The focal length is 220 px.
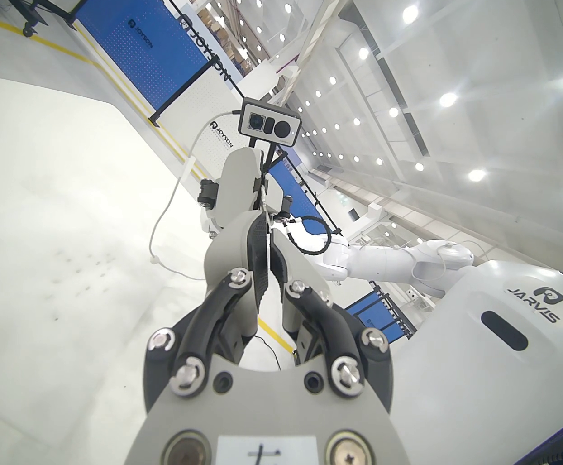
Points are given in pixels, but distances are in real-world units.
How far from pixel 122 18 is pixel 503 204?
6.314 meters

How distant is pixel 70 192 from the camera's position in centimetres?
29.6

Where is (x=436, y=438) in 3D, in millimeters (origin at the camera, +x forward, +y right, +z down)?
(280, 218, 290)

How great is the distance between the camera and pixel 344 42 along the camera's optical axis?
159.67 inches

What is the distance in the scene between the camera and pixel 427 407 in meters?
0.304

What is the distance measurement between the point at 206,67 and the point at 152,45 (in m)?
0.673

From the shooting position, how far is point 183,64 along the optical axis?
8.269 feet

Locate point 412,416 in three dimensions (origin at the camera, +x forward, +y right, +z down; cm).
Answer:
(30.8, 19.8, 27.6)

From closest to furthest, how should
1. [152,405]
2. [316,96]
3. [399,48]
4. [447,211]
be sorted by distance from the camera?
[152,405] < [399,48] < [447,211] < [316,96]

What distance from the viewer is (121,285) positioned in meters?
0.289

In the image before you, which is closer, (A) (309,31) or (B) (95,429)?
(B) (95,429)

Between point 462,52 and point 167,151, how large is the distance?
4.070 m

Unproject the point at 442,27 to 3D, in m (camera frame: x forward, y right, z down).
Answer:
(2.598, 2.108, -2.676)

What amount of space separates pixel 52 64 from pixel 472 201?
6294 millimetres

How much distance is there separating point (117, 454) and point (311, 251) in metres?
0.322

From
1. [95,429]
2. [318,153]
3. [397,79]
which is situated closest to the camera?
[95,429]

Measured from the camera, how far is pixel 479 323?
12.49 inches

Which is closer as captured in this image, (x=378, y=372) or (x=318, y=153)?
(x=378, y=372)

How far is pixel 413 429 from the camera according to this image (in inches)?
11.78

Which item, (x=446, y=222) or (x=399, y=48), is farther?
(x=446, y=222)

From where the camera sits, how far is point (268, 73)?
15.772 ft

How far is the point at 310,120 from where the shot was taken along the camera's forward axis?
6548mm

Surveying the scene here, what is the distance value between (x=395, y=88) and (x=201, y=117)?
356.7cm
